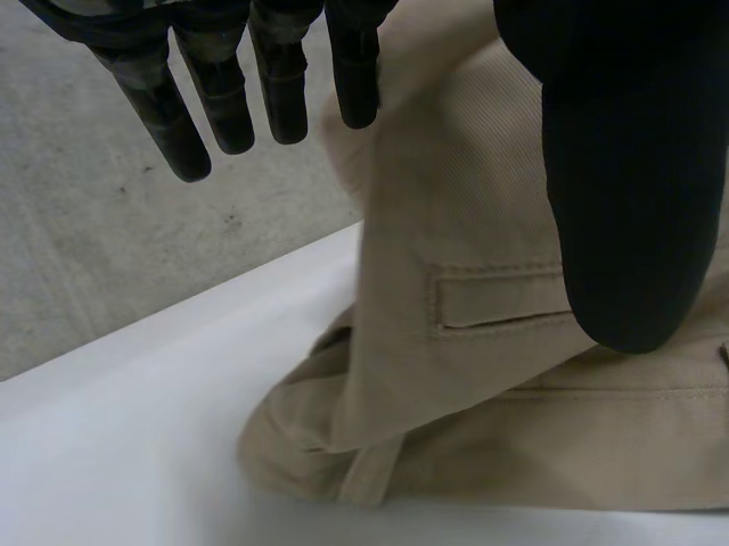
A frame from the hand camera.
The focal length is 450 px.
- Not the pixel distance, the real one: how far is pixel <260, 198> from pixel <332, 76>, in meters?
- 0.229 metres
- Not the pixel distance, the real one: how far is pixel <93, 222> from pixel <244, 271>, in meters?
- 0.190 metres
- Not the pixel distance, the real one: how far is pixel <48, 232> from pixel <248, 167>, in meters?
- 0.251 metres
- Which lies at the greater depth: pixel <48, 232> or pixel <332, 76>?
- Pixel <332, 76>
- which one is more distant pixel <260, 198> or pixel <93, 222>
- Pixel <260, 198>
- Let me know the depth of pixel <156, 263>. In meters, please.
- 0.557 metres
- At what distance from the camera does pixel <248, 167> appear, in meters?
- 0.620 metres
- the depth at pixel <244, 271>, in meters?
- 0.622 metres
